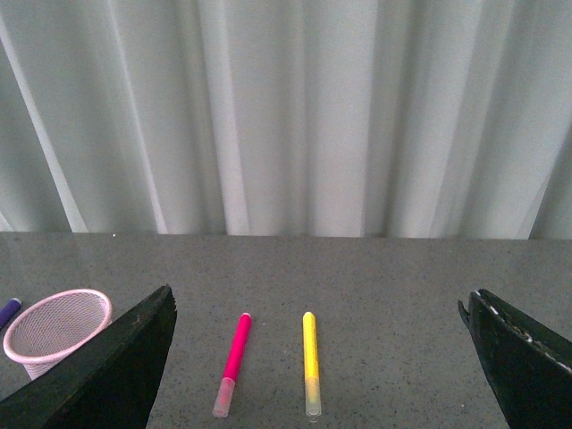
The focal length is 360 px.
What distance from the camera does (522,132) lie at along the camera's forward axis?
54.7 centimetres

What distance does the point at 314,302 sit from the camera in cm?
49.6

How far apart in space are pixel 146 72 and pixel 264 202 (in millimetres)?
274

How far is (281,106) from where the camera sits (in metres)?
0.554

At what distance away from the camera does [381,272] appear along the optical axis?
55.6 cm

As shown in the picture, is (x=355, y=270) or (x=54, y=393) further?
(x=355, y=270)

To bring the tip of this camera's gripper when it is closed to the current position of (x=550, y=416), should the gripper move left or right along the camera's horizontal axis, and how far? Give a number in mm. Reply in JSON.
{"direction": "right", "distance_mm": 45}

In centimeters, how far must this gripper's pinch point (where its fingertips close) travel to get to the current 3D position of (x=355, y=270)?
47.5

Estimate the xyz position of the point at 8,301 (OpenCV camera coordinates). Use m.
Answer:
(-0.402, 0.120, 0.510)

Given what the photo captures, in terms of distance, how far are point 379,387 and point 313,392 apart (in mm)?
73

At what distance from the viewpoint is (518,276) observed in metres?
0.542

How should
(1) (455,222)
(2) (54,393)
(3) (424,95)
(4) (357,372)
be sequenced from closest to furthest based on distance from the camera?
(2) (54,393) < (4) (357,372) < (3) (424,95) < (1) (455,222)

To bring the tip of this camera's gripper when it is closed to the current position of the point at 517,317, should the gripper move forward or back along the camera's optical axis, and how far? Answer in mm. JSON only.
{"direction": "back", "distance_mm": 18}

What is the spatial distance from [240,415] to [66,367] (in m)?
0.333

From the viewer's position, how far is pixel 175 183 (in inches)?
24.51

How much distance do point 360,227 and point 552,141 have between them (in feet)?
1.054

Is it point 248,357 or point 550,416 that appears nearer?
point 550,416

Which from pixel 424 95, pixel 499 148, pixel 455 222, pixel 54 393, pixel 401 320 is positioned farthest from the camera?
pixel 455 222

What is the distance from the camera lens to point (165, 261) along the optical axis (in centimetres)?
58.8

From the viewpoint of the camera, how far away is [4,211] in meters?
0.664

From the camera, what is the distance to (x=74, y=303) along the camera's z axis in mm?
366

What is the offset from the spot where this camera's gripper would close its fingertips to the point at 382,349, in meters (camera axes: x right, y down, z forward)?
(0.107, 0.134, 0.323)

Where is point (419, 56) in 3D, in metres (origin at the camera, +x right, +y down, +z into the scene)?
(0.195, -0.238, 0.518)

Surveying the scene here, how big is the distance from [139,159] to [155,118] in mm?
84

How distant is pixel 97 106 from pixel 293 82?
0.328m

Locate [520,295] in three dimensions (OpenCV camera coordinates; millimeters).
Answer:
(336, 110, 506)

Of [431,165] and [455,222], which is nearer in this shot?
[431,165]
